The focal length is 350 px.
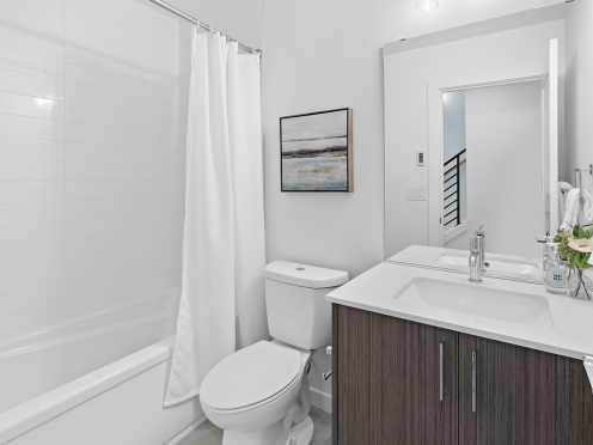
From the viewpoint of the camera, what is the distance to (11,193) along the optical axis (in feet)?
4.50

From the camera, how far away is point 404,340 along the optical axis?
46.1 inches

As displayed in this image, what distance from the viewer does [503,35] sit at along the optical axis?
1.43 meters

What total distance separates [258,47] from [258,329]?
1721 mm

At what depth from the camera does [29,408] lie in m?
1.23

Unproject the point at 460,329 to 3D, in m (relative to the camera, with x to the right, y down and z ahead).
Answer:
(0.50, 0.32, 1.06)

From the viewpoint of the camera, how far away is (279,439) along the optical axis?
1649 millimetres

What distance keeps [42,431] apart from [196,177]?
113cm

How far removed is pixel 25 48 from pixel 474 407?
6.67 feet

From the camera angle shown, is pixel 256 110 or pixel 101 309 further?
pixel 256 110

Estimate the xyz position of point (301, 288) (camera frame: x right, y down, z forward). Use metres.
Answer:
(0.03, 0.33, 1.75)

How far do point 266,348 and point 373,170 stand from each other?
1.06 meters

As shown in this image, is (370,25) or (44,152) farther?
(370,25)

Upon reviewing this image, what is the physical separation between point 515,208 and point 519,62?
59 cm

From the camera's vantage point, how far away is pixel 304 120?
199 centimetres

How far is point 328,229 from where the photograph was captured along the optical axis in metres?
1.97

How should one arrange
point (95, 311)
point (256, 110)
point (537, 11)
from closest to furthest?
point (537, 11)
point (95, 311)
point (256, 110)

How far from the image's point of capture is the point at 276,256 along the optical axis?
7.21 feet

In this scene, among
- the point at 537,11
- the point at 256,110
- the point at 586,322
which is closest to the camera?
the point at 586,322

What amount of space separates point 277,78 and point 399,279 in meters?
1.37

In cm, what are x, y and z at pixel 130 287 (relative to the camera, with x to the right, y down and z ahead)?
(-82, 32, 174)

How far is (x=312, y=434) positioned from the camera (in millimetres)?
1770

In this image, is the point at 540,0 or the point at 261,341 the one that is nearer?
the point at 540,0
